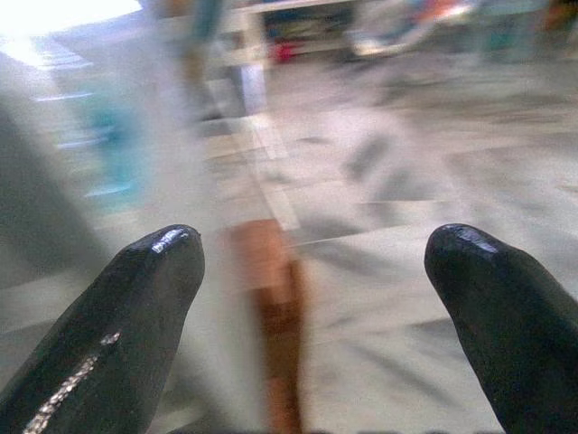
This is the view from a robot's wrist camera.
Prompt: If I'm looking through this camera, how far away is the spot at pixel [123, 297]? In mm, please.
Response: 66

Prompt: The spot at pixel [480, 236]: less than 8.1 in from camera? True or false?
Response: true

